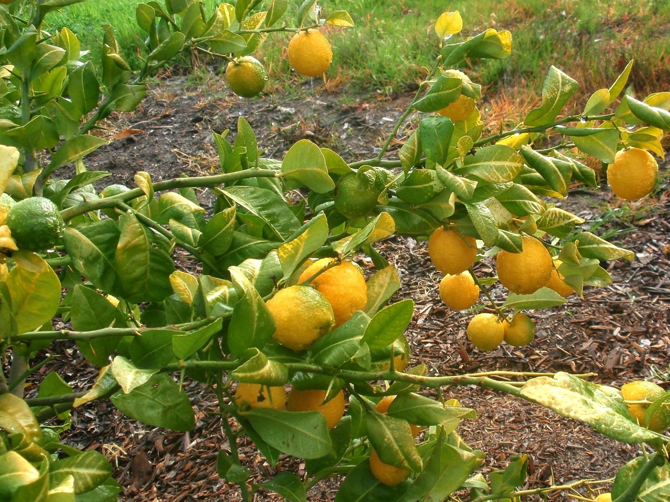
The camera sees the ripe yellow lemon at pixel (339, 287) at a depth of 86 cm.
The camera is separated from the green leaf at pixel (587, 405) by 73 cm.
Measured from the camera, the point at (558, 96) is 96 cm away.
